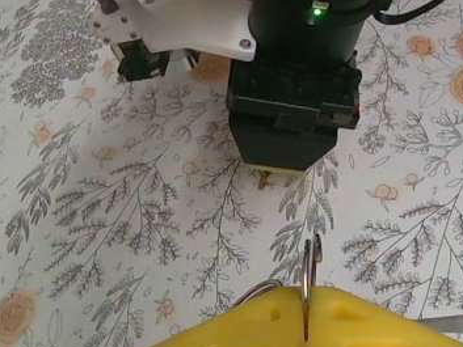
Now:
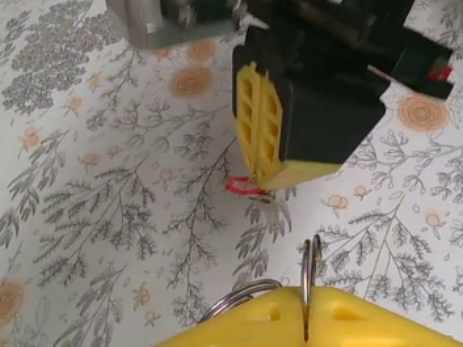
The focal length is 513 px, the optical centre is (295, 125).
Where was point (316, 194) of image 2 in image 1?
[360, 184]
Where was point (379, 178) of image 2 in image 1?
[433, 164]
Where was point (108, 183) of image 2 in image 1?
[125, 180]
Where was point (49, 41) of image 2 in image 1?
[60, 28]
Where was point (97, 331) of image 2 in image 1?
out of view
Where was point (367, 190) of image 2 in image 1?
[420, 178]
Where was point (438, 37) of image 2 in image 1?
out of view
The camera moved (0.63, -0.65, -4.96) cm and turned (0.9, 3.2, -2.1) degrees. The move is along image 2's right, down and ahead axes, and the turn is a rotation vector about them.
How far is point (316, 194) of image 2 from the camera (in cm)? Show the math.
In image 1: (360, 184)
Lens distortion: small
Corrected for the turn = (360, 184) rotated by (-0.9, -3.2, 2.1) degrees = (329, 194)
Disparity in x = 329 - 316 = 13 px
Pixels from centre = 329 - 295 = 34 px
Depth = (focal length * move right - pixels from centre * move ahead) / disparity = (513 * 0.63 - 34 * (-4.96)) / 13 = (323.19 - (-168.64)) / 13 = 491.83 / 13 = 37.8 cm
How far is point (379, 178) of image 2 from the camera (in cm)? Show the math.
In image 1: (433, 164)
Lens distortion: small
Corrected for the turn = (433, 164) rotated by (-0.9, -3.2, 2.1) degrees = (401, 176)
Disparity in x = 401 - 379 = 22 px
Pixels from centre = 401 - 295 = 106 px
Depth = (focal length * move right - pixels from centre * move ahead) / disparity = (513 * 0.63 - 106 * (-4.96)) / 22 = (323.19 - (-525.76)) / 22 = 848.95 / 22 = 38.6 cm
